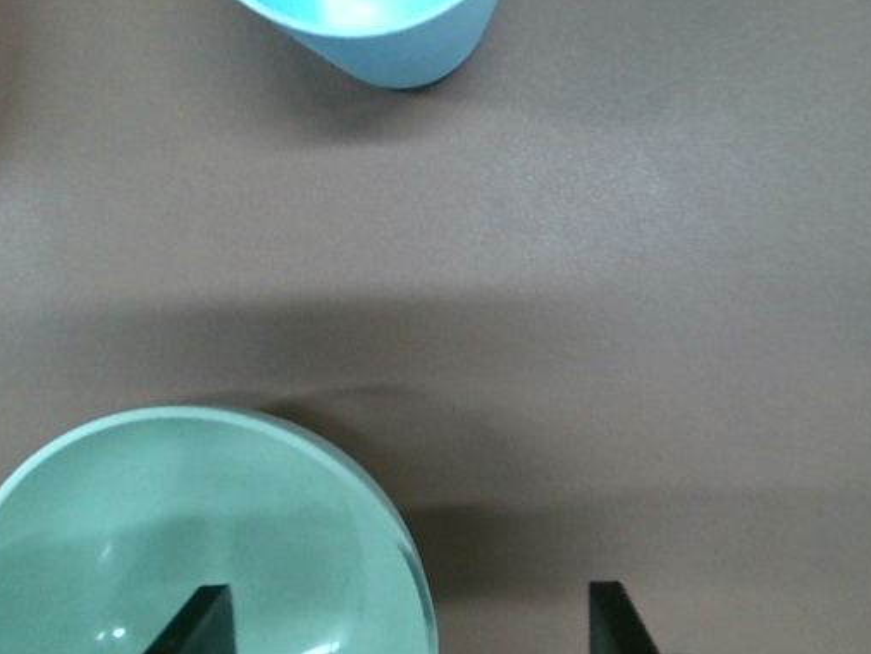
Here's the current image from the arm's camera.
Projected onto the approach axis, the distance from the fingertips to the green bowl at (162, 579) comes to 6.5 centimetres.
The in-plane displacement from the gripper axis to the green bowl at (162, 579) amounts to 9.1 centimetres left and 2.6 centimetres down.
